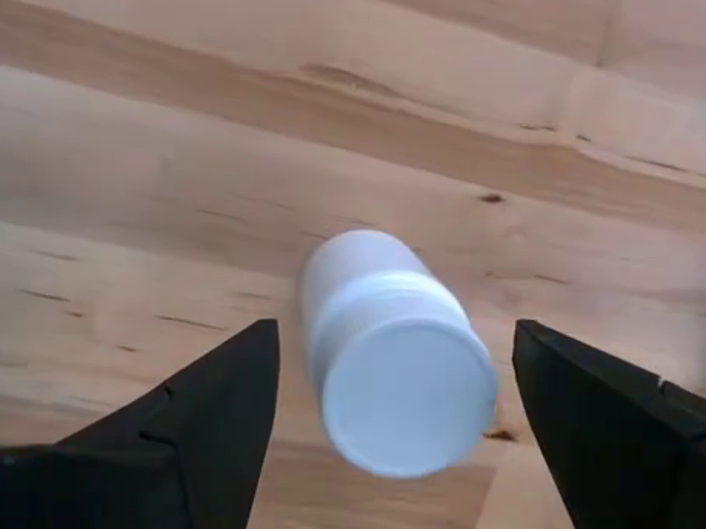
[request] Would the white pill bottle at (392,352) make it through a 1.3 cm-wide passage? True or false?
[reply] false
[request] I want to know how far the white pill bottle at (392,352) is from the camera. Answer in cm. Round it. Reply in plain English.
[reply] The camera sees the white pill bottle at (392,352) at a depth of 9 cm.
